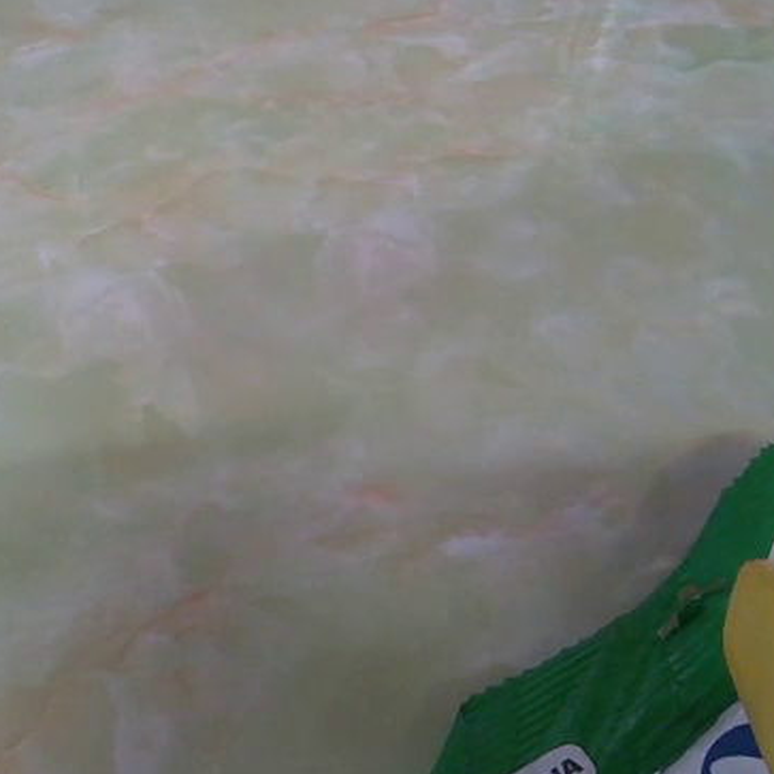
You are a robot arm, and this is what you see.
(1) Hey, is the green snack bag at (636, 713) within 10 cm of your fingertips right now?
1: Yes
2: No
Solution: 1
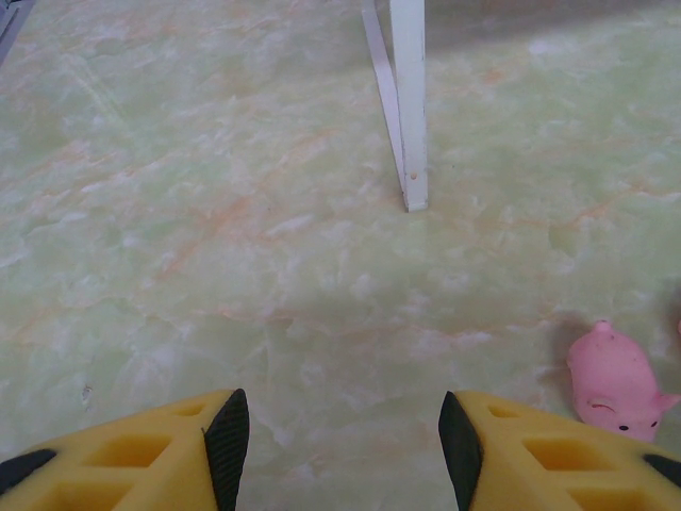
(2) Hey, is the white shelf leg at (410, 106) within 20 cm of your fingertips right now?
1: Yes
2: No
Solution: 1
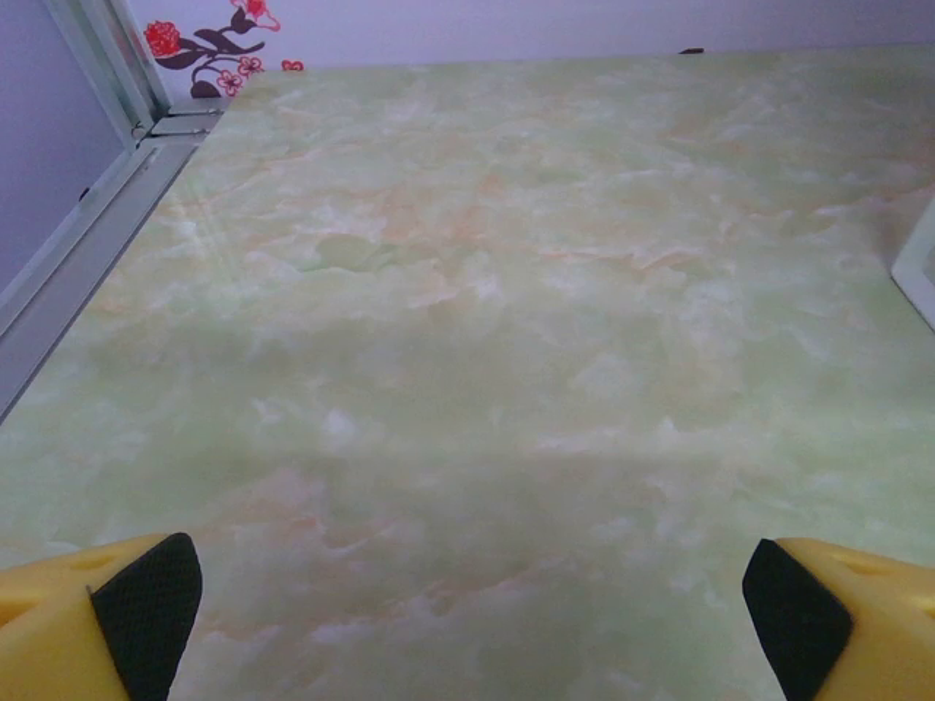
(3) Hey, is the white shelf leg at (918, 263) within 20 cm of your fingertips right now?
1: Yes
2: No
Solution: 2
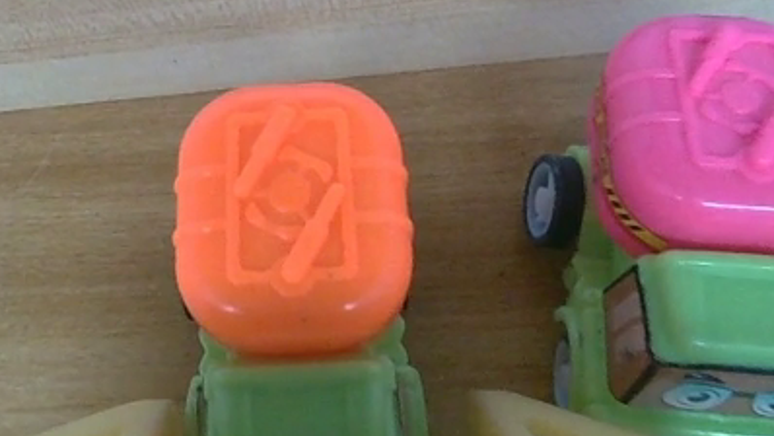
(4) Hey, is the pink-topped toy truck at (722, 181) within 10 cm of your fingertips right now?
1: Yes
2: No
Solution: 1
